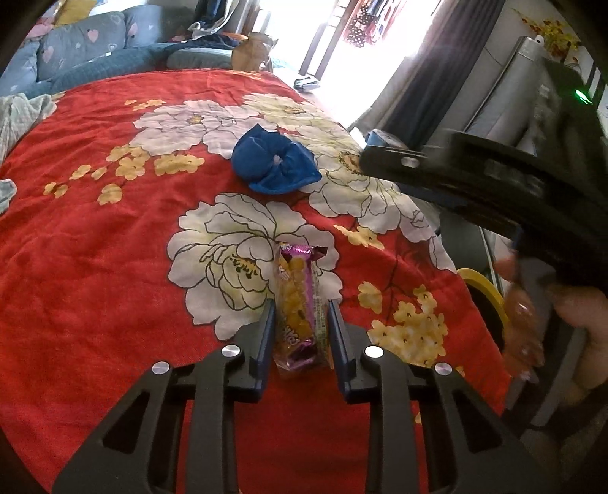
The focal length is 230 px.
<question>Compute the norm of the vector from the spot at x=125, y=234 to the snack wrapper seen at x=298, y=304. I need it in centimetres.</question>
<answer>Looks like 11.4 centimetres.</answer>
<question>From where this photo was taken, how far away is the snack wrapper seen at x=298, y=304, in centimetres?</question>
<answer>Its depth is about 11.2 centimetres.</answer>
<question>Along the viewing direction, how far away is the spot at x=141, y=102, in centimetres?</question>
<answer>21.4 centimetres or so.</answer>
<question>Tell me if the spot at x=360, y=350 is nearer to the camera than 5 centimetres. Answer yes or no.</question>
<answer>no</answer>
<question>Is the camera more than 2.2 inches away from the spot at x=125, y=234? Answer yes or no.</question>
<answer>yes</answer>
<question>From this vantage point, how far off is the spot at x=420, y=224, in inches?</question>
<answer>It's 8.8 inches away.</answer>
